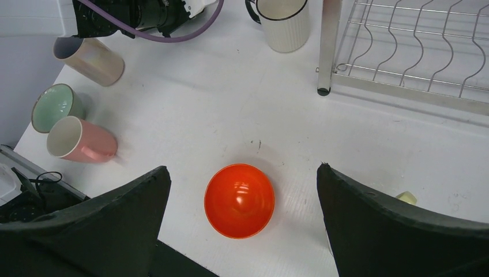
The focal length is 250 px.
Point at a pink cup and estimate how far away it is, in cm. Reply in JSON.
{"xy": [81, 142], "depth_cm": 44.9}
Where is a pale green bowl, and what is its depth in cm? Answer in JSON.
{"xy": [55, 106], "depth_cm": 58.5}
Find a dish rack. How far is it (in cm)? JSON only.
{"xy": [328, 45], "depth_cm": 32.9}
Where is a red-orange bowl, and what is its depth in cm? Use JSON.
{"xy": [240, 200], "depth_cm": 41.5}
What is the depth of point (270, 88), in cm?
48.6
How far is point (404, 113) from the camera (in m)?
0.406
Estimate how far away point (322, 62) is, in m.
0.368
